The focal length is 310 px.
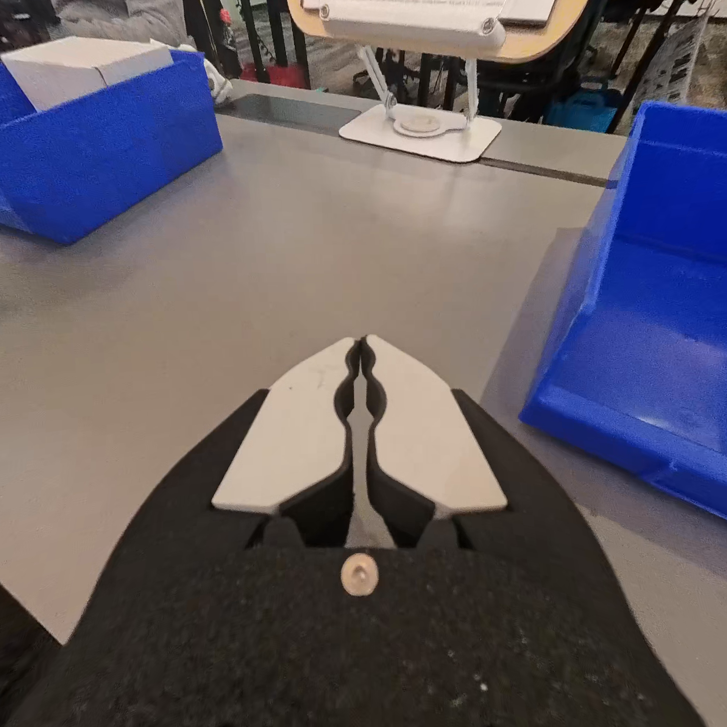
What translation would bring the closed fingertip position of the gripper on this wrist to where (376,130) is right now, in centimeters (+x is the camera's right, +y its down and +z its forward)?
(2.2, -36.0, 34.0)

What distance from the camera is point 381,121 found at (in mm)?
505

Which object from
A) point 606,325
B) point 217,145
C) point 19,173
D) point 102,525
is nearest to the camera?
point 102,525

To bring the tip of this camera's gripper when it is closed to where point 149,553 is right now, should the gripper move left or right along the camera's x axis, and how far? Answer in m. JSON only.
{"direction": "left", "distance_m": 0.038}

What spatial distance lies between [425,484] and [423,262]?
27.1cm

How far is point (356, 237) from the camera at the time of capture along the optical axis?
0.33 metres

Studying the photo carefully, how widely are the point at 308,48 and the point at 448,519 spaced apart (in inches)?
206.05

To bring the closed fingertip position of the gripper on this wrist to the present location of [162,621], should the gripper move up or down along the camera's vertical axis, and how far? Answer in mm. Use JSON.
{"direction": "down", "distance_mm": 47}

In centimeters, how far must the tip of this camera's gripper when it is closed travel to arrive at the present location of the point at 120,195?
39.7

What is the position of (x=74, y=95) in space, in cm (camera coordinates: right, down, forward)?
(-33.8, -31.4, 35.7)

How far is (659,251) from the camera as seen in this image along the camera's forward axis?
11.81 inches

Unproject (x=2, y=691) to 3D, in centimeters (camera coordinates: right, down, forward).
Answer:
(-22.6, 20.5, 19.1)

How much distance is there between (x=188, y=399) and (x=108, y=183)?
29.9 centimetres

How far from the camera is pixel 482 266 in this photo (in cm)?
29.7

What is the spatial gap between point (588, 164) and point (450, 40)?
0.24 m

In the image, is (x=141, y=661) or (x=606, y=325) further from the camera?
(x=606, y=325)

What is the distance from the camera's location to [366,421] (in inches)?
8.17

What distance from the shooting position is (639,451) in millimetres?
148

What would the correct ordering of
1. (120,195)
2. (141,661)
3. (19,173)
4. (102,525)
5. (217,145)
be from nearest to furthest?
(141,661) → (102,525) → (19,173) → (120,195) → (217,145)

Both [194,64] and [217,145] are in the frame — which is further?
[217,145]

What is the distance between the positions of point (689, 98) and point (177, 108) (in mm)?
3911

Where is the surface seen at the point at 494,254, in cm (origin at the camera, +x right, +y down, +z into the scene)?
(13.2, -11.0, 30.8)

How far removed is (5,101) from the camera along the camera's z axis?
37.7 cm

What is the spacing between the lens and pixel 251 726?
1.42 inches

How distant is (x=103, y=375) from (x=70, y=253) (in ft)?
0.62

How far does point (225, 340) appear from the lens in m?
0.25

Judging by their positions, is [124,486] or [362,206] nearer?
[124,486]
